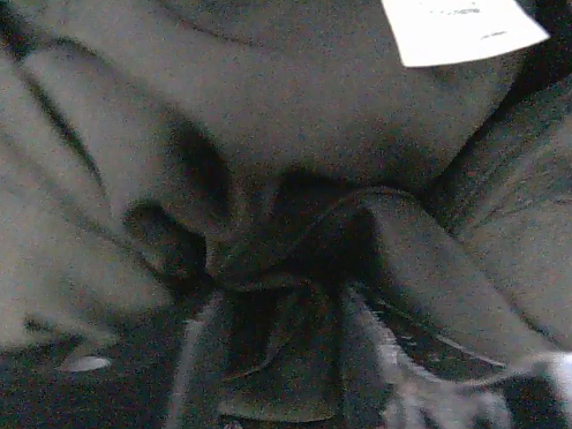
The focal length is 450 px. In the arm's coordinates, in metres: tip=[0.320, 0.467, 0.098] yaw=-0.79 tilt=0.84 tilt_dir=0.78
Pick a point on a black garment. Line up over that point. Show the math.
Black garment: pixel (190, 83)
Going straight down, the gripper lands at: (283, 275)
Error right in the picture ≈ -0.019 m
Error up in the picture ≈ 0.050 m
Picture right, in the arm's axes = (cos(yaw), sin(yaw)) = (cos(-0.79), sin(-0.79)) = (0.704, -0.710)
Picture up, in the arm's axes = (-sin(yaw), cos(yaw)) = (0.710, 0.704)
Move = error right × picture right + error up × picture up = -0.019 × (0.704, -0.710) + 0.050 × (0.710, 0.704) = (0.022, 0.049) m
Target = tip + move = (0.320, 0.467) + (0.022, 0.049) = (0.342, 0.516) m
Length of the move = √(0.022² + 0.049²) = 0.054 m
Lined up to begin with (within 0.02 m)? 0.054 ≥ 0.02, so no
